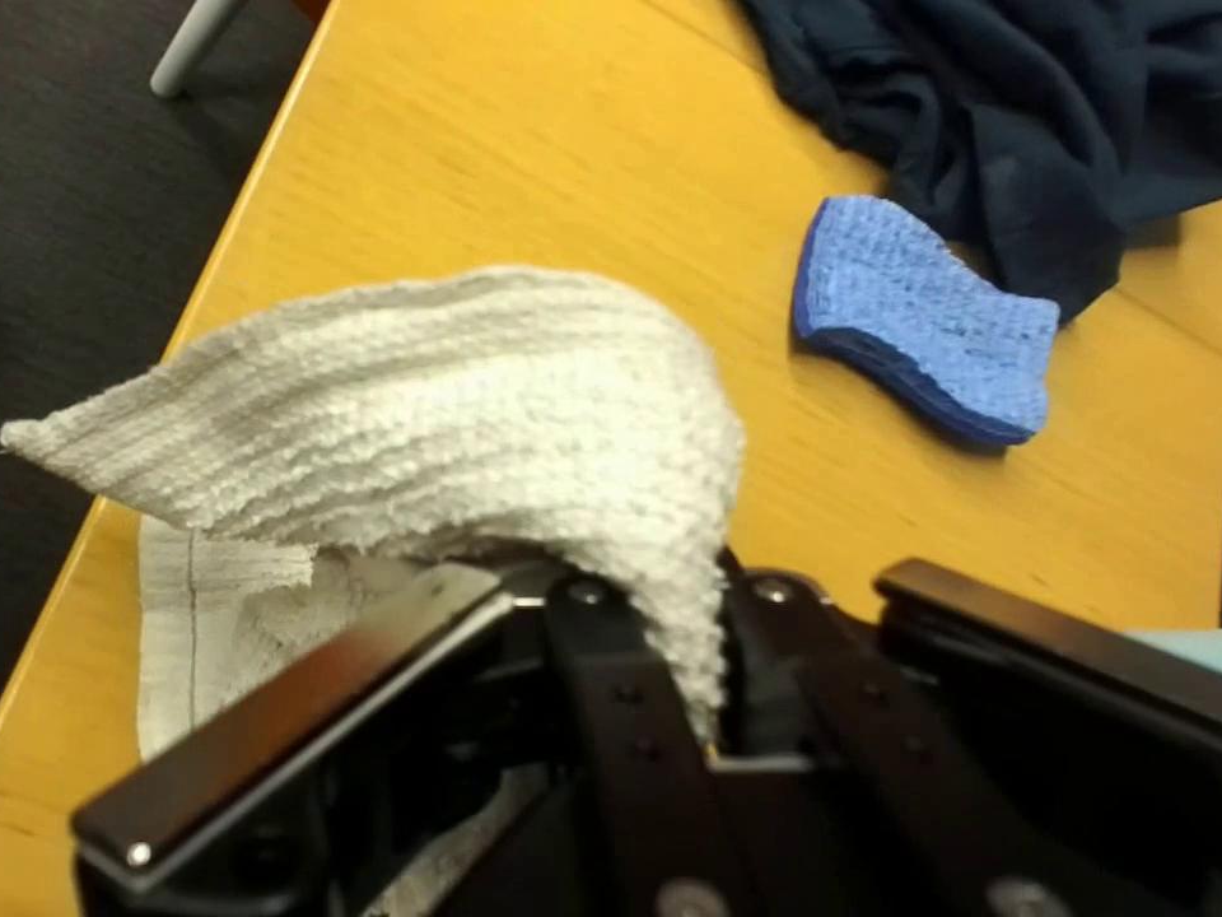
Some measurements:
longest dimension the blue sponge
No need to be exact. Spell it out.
Eleven centimetres.
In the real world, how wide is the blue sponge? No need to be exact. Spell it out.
Six centimetres.
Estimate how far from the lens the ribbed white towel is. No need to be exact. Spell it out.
Fifteen centimetres.
